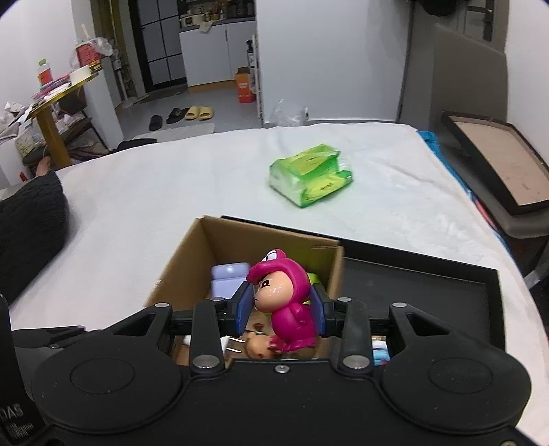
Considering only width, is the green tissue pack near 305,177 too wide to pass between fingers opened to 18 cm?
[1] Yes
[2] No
2
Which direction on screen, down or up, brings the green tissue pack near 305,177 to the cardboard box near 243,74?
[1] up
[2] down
1
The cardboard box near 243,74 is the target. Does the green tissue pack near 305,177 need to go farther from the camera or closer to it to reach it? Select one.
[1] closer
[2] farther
2
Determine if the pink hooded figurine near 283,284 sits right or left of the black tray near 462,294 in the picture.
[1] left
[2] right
1
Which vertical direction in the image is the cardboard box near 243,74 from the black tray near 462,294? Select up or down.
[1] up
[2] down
1
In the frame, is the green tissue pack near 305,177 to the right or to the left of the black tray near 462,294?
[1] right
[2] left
2
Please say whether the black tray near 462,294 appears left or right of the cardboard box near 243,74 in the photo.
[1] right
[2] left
1
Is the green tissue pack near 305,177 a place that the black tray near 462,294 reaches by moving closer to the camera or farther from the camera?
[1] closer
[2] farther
2
